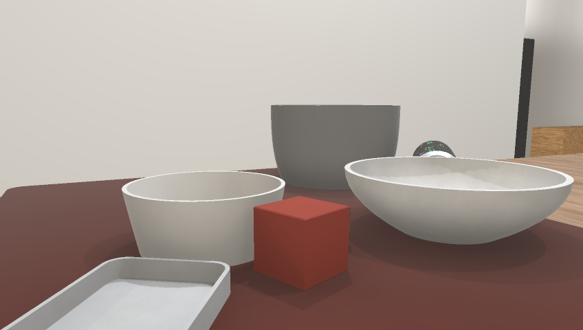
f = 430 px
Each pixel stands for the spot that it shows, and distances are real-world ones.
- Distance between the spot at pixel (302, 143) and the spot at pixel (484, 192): 26.0 cm
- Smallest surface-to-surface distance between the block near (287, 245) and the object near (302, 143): 20.8 cm
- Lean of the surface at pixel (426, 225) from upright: 48°
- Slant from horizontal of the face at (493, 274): 0°
